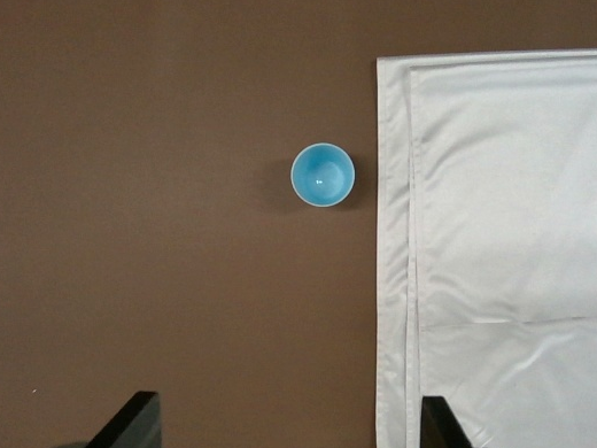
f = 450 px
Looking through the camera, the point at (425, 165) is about 605 millimetres away.
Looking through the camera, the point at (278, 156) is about 629 millimetres away.
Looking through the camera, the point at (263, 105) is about 630 millimetres away.
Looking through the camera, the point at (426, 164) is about 605 millimetres away.
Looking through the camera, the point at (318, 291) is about 624 millimetres away.
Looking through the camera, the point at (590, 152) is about 582 millimetres away.
